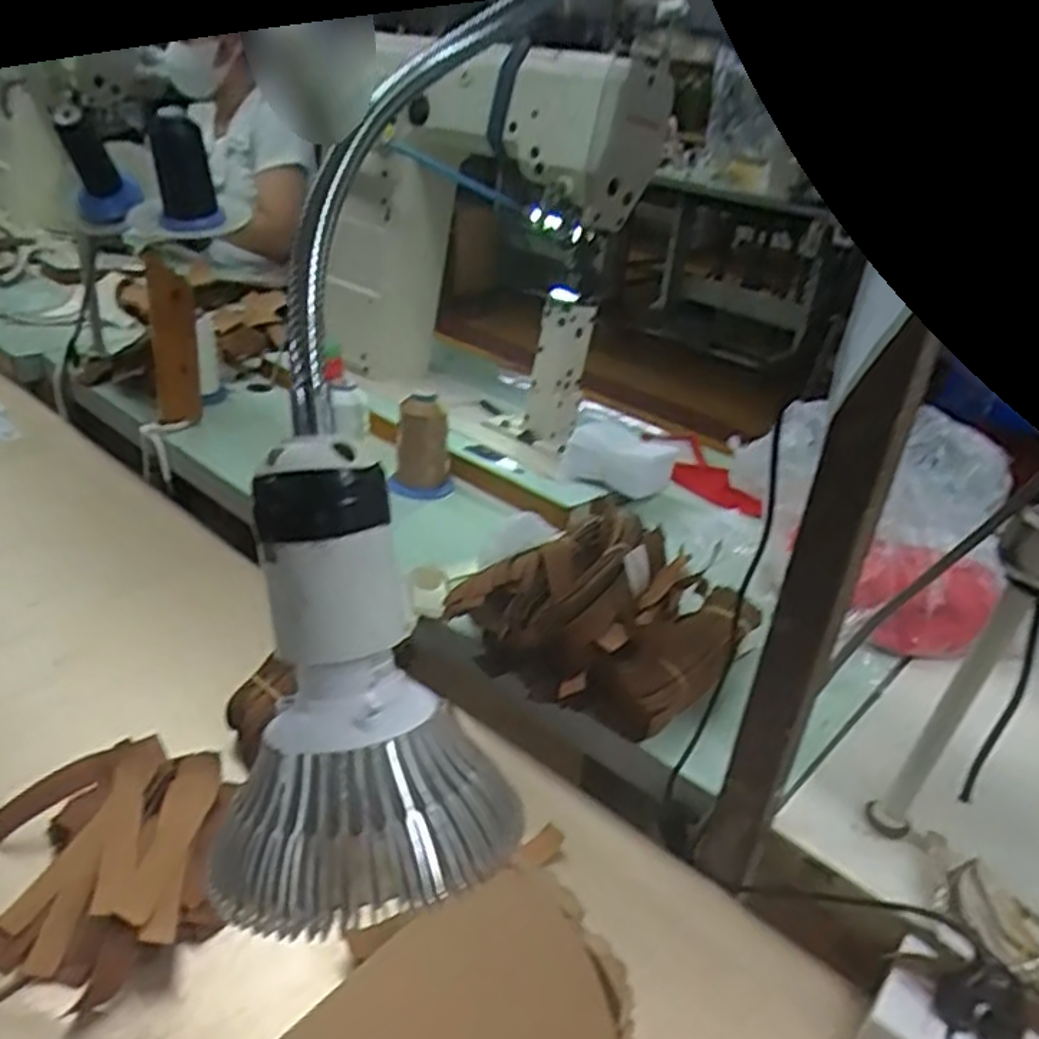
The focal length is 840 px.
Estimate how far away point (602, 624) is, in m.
0.627
